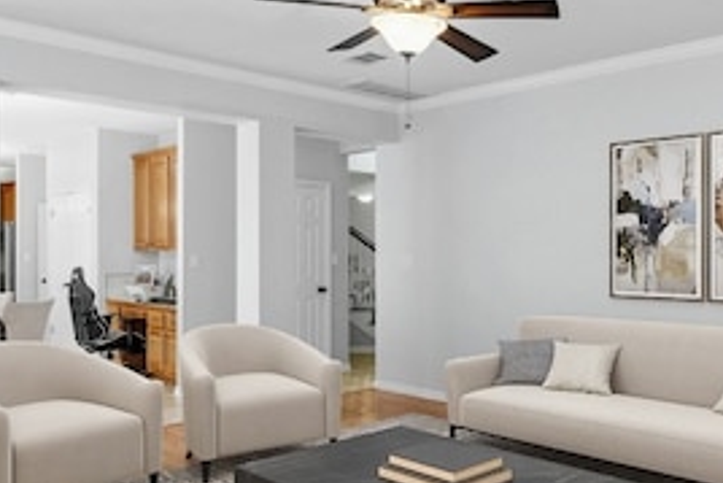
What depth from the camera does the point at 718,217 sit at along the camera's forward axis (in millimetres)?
4519

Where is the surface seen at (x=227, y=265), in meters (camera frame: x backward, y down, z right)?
(-7.26, 0.23, -1.19)

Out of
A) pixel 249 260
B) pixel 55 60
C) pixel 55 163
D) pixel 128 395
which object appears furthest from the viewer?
pixel 55 163

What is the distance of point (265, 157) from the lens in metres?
5.95

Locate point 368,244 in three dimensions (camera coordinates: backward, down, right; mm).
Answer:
(-10761, 51, 146)

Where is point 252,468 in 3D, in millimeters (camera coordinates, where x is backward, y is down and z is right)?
(-3276, 956, -441)

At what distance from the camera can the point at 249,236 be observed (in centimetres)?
603

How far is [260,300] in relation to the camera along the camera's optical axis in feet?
19.5

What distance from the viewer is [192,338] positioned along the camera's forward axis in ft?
15.7

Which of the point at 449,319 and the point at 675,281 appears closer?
the point at 675,281

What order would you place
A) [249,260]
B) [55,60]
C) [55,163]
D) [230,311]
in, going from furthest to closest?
[55,163] > [230,311] > [249,260] > [55,60]

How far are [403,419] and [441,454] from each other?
8.86ft

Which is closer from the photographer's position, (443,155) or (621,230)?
(621,230)

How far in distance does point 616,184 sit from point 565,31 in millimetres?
1166

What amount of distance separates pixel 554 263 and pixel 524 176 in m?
0.71

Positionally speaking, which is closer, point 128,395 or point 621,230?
point 128,395

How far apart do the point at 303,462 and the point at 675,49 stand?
11.3 ft

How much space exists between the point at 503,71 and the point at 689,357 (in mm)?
2429

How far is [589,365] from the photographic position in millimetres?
4562

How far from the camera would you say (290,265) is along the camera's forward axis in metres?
6.11

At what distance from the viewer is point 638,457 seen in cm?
380

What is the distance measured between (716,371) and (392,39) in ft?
8.82

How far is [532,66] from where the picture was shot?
534 centimetres
